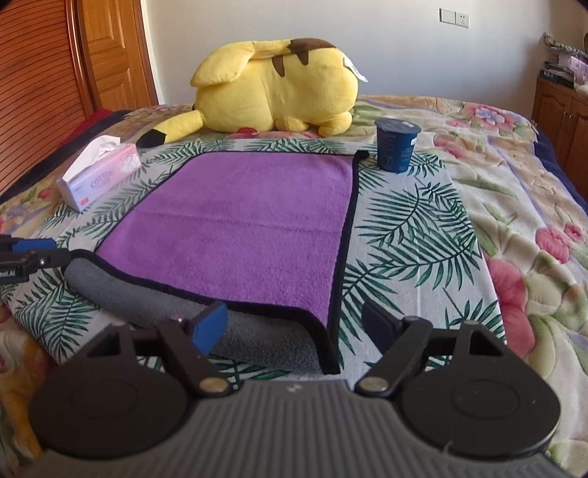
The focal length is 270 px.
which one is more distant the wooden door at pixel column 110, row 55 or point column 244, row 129 It's the wooden door at pixel column 110, row 55.
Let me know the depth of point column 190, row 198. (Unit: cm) Its depth is about 33.0 cm.
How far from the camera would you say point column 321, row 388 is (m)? About 0.055 m from the camera.
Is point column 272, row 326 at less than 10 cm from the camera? no
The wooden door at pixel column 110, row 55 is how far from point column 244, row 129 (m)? I'd say 1.406 m.
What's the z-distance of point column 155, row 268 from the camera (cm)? I'd estimate 24.0 cm.
